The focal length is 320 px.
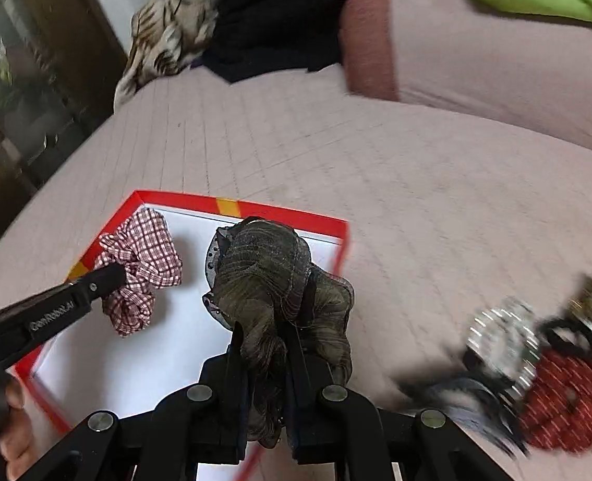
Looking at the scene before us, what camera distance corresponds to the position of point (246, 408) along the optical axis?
77 mm

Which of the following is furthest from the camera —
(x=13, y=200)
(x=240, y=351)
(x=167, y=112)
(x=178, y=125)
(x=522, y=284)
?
(x=13, y=200)

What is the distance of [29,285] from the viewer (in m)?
0.339

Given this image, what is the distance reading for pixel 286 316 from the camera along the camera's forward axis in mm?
127

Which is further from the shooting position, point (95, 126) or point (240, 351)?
point (95, 126)

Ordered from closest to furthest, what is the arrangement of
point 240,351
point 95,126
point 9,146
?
1. point 240,351
2. point 9,146
3. point 95,126

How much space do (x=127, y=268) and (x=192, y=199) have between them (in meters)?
0.133

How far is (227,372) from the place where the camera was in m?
0.088

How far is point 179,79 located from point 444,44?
1.828 ft

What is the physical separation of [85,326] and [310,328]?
0.262 m

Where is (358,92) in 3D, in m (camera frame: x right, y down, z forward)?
(0.108, -0.244, 0.487)

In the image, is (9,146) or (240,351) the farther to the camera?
(9,146)

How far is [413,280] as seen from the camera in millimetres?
250

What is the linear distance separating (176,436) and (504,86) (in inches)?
20.22

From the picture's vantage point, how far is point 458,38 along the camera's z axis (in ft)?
1.130

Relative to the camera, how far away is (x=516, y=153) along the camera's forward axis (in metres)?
0.317

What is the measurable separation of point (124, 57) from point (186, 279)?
1.071 metres

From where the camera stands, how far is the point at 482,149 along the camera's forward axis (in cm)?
33.2

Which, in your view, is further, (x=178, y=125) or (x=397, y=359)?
(x=178, y=125)

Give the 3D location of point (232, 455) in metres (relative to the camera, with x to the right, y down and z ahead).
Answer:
(-0.014, 0.053, 0.065)

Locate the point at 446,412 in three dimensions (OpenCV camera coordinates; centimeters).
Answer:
(10.7, 11.7, 18.1)

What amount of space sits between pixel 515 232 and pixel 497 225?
0.021 meters

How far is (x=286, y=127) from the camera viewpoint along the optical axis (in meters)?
0.430
